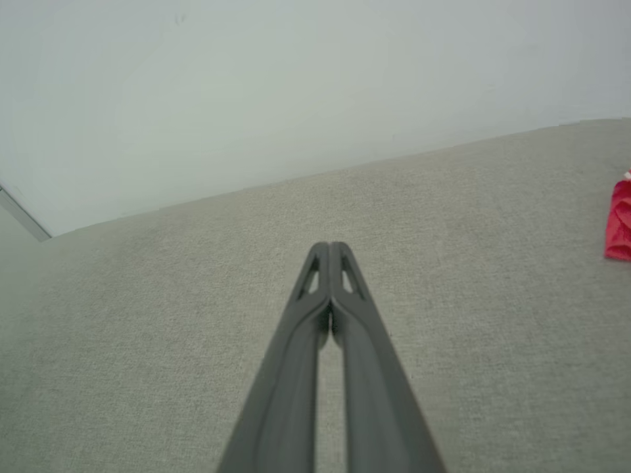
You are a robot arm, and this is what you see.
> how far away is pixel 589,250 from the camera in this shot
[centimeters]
23.5 centimeters
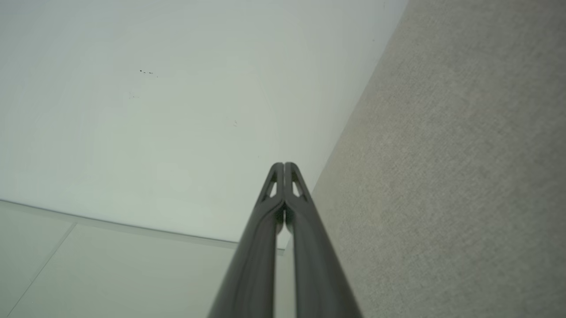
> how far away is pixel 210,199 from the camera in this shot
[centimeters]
85.0 centimeters
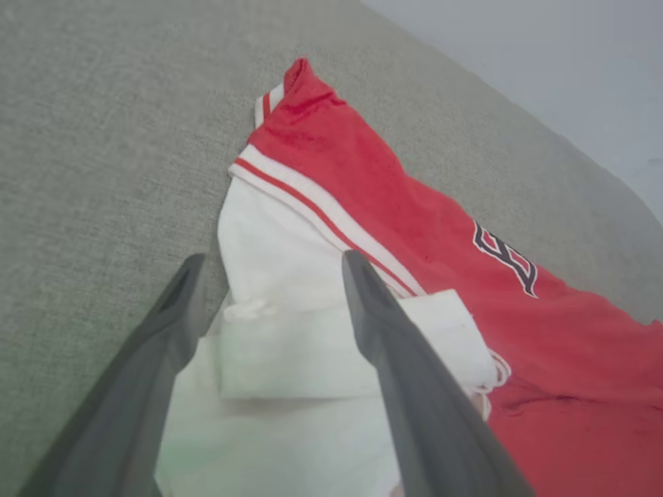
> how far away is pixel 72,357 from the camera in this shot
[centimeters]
10.4 centimeters
